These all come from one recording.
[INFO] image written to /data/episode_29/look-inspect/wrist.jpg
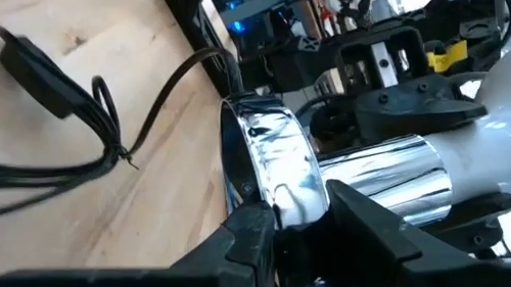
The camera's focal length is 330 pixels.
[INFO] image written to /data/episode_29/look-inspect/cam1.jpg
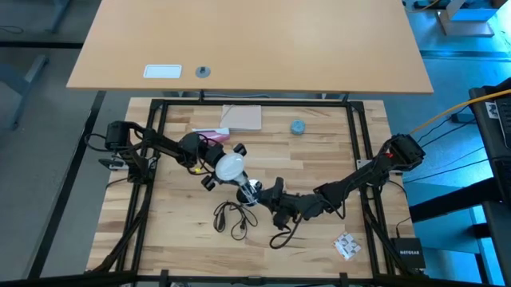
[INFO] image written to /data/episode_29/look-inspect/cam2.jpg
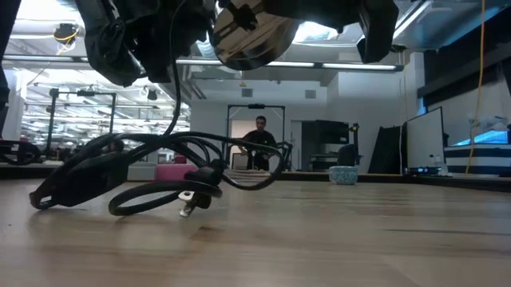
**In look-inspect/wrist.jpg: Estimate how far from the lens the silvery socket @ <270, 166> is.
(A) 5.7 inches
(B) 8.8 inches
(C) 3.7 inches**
(C)

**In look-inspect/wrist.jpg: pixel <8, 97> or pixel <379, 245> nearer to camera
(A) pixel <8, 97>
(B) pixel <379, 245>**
(B)

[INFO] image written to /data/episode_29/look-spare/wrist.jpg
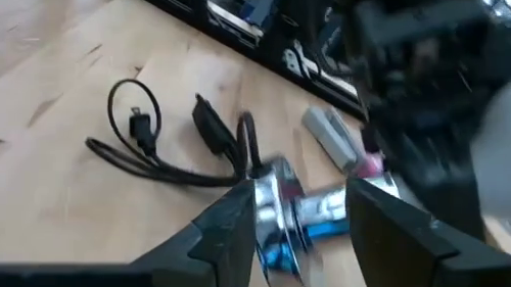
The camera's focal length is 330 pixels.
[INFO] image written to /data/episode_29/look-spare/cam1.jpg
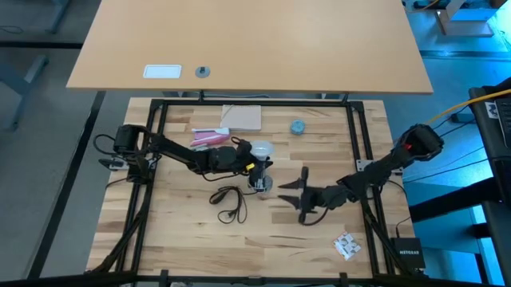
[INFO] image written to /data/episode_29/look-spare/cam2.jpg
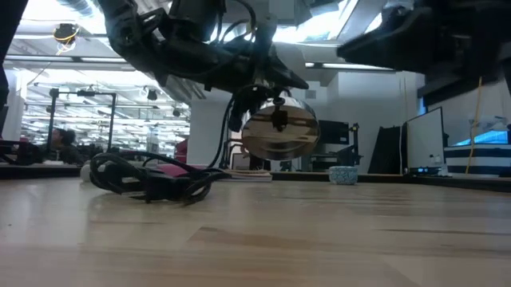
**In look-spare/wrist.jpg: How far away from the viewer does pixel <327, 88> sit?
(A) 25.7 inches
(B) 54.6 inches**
(A)

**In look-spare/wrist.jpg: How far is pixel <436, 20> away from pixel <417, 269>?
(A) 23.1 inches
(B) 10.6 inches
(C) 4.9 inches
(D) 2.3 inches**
(C)

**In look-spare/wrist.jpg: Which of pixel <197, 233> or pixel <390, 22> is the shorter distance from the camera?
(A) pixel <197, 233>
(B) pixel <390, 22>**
(A)

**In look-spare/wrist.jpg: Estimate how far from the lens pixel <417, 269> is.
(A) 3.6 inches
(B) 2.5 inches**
(B)

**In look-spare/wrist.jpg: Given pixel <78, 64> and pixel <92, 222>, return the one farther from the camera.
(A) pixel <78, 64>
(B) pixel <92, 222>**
(A)

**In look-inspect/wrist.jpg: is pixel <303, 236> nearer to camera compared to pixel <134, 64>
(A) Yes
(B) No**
(A)

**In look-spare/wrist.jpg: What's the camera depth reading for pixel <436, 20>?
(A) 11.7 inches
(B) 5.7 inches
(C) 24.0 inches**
(B)

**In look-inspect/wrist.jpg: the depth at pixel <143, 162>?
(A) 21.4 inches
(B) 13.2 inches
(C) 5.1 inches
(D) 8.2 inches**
(B)

